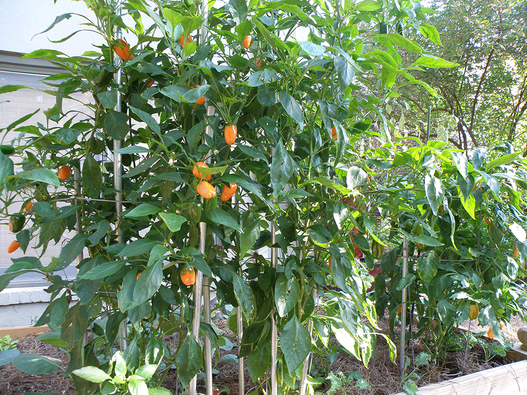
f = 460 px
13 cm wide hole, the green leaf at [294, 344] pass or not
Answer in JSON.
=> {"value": true}
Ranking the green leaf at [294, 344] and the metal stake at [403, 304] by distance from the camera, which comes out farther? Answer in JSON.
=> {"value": "metal stake"}
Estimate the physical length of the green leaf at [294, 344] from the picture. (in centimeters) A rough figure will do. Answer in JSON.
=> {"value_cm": 13}
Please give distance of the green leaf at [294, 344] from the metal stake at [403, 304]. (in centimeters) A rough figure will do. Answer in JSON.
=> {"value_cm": 65}
